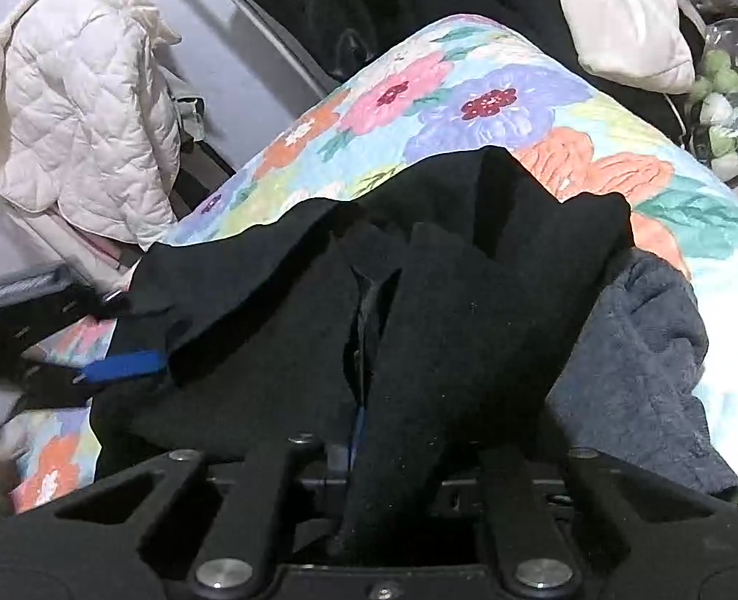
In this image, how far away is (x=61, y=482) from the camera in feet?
1.441

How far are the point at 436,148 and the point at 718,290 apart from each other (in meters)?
0.266

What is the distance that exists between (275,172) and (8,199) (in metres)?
0.750

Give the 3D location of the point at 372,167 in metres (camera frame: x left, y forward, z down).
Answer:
(-0.003, 0.460, -0.115)

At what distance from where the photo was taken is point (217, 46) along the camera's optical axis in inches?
47.23

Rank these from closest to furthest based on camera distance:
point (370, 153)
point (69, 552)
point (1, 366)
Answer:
point (69, 552), point (1, 366), point (370, 153)

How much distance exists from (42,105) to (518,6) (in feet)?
3.085

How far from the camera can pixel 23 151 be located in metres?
0.974

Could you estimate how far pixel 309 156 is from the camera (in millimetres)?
604

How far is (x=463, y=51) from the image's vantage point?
20.55 inches

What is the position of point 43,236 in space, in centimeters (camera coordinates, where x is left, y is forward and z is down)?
(74.2, 106.0, -14.3)

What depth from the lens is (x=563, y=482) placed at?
0.274ft

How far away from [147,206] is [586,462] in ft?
3.432

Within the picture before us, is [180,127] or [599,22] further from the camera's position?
[180,127]

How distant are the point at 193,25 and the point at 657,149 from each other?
1246 millimetres

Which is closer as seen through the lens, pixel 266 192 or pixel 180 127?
pixel 266 192

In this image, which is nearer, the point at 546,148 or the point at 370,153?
the point at 546,148

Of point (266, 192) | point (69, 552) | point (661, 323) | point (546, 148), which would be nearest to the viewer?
point (69, 552)

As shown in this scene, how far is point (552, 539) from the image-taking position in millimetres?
63

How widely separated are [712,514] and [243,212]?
2.026ft

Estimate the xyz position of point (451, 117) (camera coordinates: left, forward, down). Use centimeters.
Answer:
(-6.7, 42.2, -15.0)

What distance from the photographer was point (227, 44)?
47.19 inches

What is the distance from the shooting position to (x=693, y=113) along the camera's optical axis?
86.1 cm
